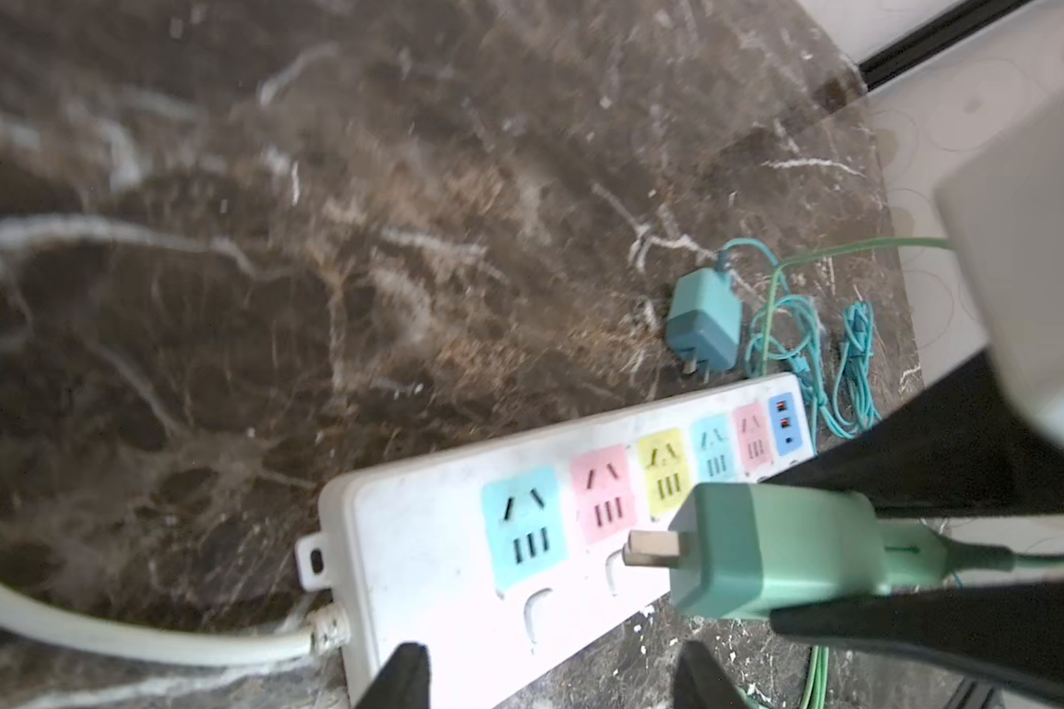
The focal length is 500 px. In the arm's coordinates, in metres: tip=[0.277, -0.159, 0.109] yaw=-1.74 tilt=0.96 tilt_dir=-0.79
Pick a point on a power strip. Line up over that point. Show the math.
Power strip: pixel (462, 553)
Spot straight below the gripper: (398, 620)
Error right in the image ≈ 0.020 m
Error up in the image ≈ 0.018 m
Image right, in the arm's axes = (cos(yaw), sin(yaw)) = (cos(-1.74), sin(-1.74)) = (-0.168, -0.986)
Image up, in the arm's axes = (-sin(yaw), cos(yaw)) = (0.986, -0.168)
Move = error right × image right + error up × image up = 0.020 × (-0.168, -0.986) + 0.018 × (0.986, -0.168) = (0.014, -0.023) m
Goal = tip + move = (0.277, -0.159) + (0.014, -0.023) = (0.291, -0.182) m
Distance to move = √(0.014² + (-0.023)²) = 0.027 m
Lined up before moving (within 0.02 m)? 0.027 ≥ 0.02, so no
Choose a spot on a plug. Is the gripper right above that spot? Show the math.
Plug: pixel (702, 322)
Spot straight below the gripper: (398, 620)
Error right in the image ≈ 0.170 m
Error up in the image ≈ 0.128 m
Image right, in the arm's axes = (cos(yaw), sin(yaw)) = (cos(-1.74), sin(-1.74)) = (-0.168, -0.986)
Image up, in the arm's axes = (-sin(yaw), cos(yaw)) = (0.986, -0.168)
Move = error right × image right + error up × image up = 0.170 × (-0.168, -0.986) + 0.128 × (0.986, -0.168) = (0.098, -0.189) m
Goal = tip + move = (0.277, -0.159) + (0.098, -0.189) = (0.375, -0.348) m
Distance to move = √(0.098² + (-0.189)²) = 0.213 m
Lined up (within 0.02 m)? 0.213 ≥ 0.02, so no
